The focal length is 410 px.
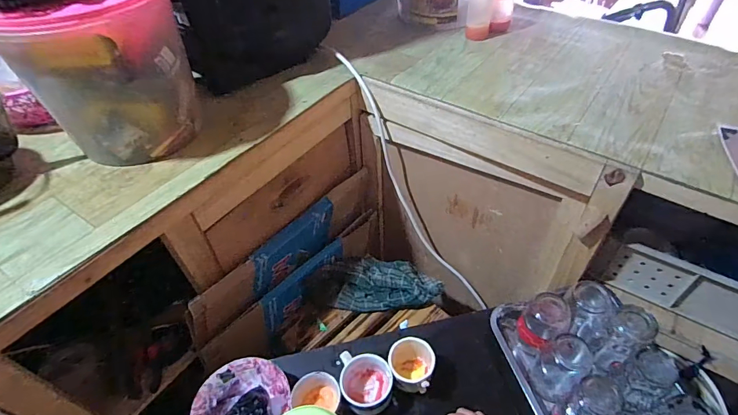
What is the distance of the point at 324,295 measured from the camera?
0.978 metres

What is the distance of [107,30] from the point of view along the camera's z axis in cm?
57.3

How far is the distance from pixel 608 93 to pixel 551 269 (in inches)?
15.20

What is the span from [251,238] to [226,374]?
25.6cm

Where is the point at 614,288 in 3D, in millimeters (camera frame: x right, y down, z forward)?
(554, 184, 878)

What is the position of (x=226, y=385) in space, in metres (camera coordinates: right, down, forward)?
(-0.245, 0.308, 0.700)

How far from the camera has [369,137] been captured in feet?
3.254

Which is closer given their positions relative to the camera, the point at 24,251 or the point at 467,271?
the point at 24,251

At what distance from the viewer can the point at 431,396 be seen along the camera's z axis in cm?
69.8

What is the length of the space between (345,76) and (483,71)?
0.301 meters

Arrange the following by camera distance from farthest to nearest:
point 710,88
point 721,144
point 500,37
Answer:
point 500,37 > point 710,88 > point 721,144

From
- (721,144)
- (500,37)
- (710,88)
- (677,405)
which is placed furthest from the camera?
(500,37)

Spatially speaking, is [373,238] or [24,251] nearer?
[24,251]

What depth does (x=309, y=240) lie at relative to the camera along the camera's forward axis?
93.8 centimetres

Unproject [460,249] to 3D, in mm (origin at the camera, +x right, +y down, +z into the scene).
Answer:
(240, 112, 1052)

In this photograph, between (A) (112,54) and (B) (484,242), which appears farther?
(B) (484,242)

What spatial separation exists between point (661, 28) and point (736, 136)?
0.550 m

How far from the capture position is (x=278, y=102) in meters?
0.827

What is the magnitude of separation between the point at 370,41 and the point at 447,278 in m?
0.656

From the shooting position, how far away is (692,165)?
63.3 cm

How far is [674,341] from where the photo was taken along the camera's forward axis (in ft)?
2.640

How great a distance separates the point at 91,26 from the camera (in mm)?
558

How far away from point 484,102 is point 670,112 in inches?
13.86
